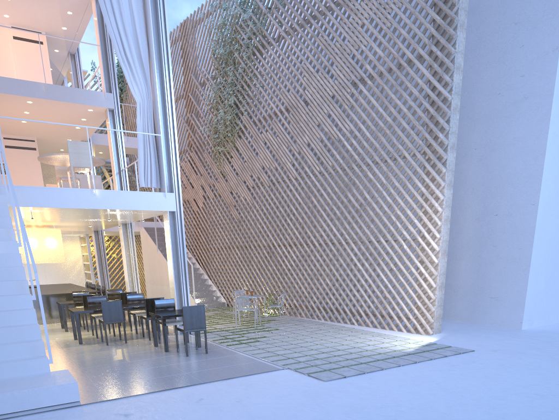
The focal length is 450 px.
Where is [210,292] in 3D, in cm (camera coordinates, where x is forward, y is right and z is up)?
(735, -112, -125)

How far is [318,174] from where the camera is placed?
5709mm

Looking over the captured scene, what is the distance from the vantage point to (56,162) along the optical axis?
16.4ft

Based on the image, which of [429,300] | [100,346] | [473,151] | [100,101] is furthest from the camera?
[100,101]

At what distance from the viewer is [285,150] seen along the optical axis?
6223 millimetres

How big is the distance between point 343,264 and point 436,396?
291 centimetres

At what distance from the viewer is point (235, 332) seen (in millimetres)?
4753

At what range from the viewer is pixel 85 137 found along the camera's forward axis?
25.7 ft

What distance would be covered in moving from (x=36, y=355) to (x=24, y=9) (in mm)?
5401

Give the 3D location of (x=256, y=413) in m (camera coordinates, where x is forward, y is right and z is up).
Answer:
(2.20, -0.12, -1.02)

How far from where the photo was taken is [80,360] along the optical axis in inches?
140

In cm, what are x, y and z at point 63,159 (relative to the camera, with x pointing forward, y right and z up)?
(483, -207, 44)

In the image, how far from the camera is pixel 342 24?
5563 mm

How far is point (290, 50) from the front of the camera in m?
6.29

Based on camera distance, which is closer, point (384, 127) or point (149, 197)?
point (149, 197)

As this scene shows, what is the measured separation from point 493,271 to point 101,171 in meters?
7.94

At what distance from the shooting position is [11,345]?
8.90 ft

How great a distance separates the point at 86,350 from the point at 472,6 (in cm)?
511

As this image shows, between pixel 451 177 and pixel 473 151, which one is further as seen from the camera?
pixel 473 151

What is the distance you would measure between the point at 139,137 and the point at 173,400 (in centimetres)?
295

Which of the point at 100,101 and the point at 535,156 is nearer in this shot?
the point at 535,156

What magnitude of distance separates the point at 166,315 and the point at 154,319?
32 centimetres

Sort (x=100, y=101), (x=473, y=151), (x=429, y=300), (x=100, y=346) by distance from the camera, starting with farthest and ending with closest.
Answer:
(x=100, y=101), (x=473, y=151), (x=429, y=300), (x=100, y=346)
